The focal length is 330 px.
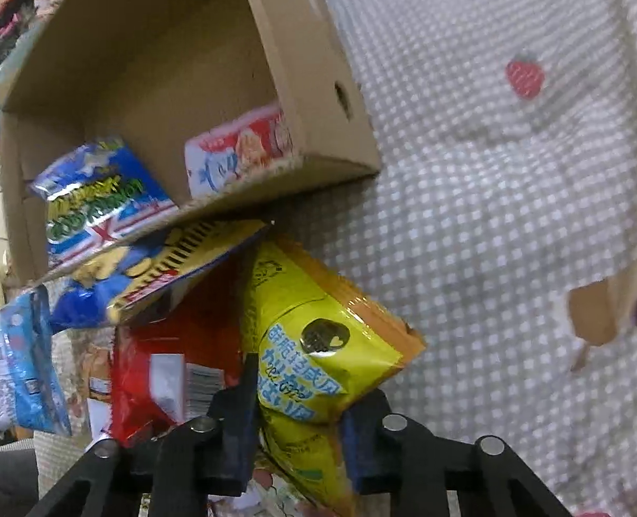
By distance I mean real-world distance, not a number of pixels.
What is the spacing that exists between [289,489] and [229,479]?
0.05 metres

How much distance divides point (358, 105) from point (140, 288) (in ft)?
0.41

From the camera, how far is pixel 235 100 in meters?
0.18

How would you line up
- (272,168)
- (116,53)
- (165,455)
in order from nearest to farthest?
(165,455), (272,168), (116,53)

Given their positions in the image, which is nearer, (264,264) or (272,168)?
(272,168)

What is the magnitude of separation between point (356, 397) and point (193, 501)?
5.1 cm

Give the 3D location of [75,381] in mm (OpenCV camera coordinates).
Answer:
(-253, 125, 251)

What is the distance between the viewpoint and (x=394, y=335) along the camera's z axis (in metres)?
0.09

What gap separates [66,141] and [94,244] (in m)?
0.16

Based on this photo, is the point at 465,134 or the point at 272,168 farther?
the point at 465,134

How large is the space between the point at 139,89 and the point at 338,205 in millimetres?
210

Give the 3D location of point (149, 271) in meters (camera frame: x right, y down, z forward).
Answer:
(-0.065, 0.004, 0.113)

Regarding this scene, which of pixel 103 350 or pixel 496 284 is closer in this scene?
pixel 496 284

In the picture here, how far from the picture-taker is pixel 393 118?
152 millimetres

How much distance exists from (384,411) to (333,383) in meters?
0.02

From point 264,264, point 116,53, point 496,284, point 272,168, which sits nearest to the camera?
point 272,168

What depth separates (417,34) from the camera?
147 mm

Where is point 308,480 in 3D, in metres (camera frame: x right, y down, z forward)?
(-0.002, 0.074, 0.091)

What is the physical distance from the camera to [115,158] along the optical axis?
0.680 ft

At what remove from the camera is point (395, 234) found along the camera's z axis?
5.31 inches

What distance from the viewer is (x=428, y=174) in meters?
0.14

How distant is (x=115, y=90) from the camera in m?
0.23

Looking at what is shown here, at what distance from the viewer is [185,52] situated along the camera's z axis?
19.4 centimetres
